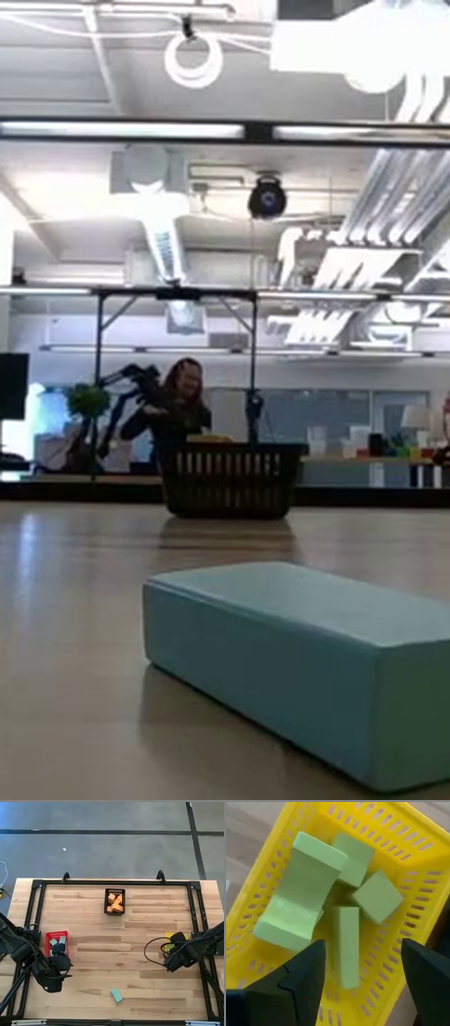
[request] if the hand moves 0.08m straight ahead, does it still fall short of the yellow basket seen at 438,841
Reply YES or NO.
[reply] NO
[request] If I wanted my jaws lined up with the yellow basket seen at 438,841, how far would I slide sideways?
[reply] My estimate is 0.052m right.
